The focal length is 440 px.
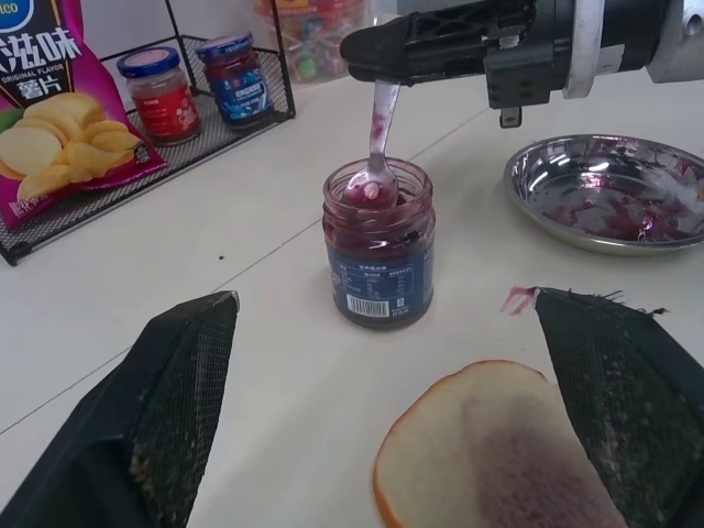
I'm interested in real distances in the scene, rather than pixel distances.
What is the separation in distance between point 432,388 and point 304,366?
7.3 cm

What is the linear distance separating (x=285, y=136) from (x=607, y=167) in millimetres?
301

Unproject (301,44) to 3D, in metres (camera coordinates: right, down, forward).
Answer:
(-0.061, -0.276, 0.542)

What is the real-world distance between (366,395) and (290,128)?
13.47 inches

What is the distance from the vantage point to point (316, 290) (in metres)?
0.281

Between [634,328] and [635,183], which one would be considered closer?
[634,328]

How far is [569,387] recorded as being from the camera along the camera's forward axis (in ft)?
0.286

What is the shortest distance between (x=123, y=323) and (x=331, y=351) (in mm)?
136

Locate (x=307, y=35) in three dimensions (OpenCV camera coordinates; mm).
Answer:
(-53, -284, 535)

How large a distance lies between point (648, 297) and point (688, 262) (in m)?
0.046

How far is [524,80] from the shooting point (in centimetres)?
19.5

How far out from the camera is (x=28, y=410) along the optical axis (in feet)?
0.760

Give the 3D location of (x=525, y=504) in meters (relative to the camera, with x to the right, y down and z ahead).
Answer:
(0.065, 0.089, 0.161)

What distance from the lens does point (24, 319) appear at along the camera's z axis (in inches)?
11.29

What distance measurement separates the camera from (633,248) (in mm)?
251

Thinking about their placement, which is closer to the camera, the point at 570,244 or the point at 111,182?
the point at 570,244

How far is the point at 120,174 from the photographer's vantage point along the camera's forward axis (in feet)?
1.310

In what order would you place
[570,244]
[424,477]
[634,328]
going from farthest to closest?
1. [570,244]
2. [424,477]
3. [634,328]

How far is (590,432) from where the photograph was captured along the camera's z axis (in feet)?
0.262

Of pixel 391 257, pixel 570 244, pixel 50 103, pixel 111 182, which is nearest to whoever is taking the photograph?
pixel 391 257

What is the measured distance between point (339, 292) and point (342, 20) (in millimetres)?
439

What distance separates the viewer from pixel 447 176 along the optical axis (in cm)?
36.9
